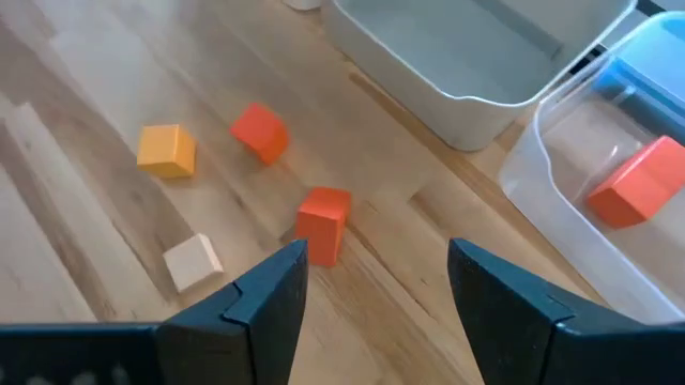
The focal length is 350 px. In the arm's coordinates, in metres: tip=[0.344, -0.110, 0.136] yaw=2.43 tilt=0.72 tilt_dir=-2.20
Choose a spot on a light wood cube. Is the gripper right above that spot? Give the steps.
Light wood cube: at (193, 262)
Spot straight below the gripper: (379, 290)
Gap right in the image ≈ -0.130 m
Gap up in the image ≈ 0.017 m
Image right, in the arm's axes = (cos(yaw), sin(yaw)) = (cos(2.43), sin(2.43)) = (-0.757, 0.653)
Image up, in the arm's axes = (-sin(yaw), cos(yaw)) = (-0.653, -0.757)
Move = gap right · image right + gap up · image up = -0.130 · (-0.757, 0.653) + 0.017 · (-0.653, -0.757) = (0.087, -0.098) m
New position = tip + move = (0.344, -0.110) + (0.087, -0.098) = (0.431, -0.208) m
Length of the move = √(0.087² + (-0.098)²) = 0.131 m
Lined up (within 0.02 m)? 0.131 ≥ 0.02, so no
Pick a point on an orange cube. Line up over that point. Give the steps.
Orange cube: at (166, 150)
Spot straight below the gripper: (379, 290)
Gap right in the image ≈ -0.152 m
Gap up in the image ≈ 0.096 m
Image right, in the arm's axes = (cos(yaw), sin(yaw)) = (cos(2.43), sin(2.43)) = (-0.757, 0.653)
Image up, in the arm's axes = (-sin(yaw), cos(yaw)) = (-0.653, -0.757)
Move = gap right · image right + gap up · image up = -0.152 · (-0.757, 0.653) + 0.096 · (-0.653, -0.757) = (0.052, -0.172) m
New position = tip + move = (0.344, -0.110) + (0.052, -0.172) = (0.396, -0.282) m
Length of the move = √(0.052² + (-0.172)²) = 0.180 m
Lined up before moving (within 0.02 m)? 0.180 ≥ 0.02, so no
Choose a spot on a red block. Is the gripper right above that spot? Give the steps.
Red block: at (642, 183)
Spot straight below the gripper: (379, 290)
Gap right in the image ≈ 0.174 m
Gap up in the image ≈ 0.066 m
Image right, in the arm's axes = (cos(yaw), sin(yaw)) = (cos(2.43), sin(2.43)) = (-0.757, 0.653)
Image up, in the arm's axes = (-sin(yaw), cos(yaw)) = (-0.653, -0.757)
Move = gap right · image right + gap up · image up = 0.174 · (-0.757, 0.653) + 0.066 · (-0.653, -0.757) = (-0.175, 0.064) m
New position = tip + move = (0.344, -0.110) + (-0.175, 0.064) = (0.169, -0.046) m
Length of the move = √((-0.175)² + 0.064²) = 0.186 m
Lined up (within 0.02 m)? 0.186 ≥ 0.02, so no
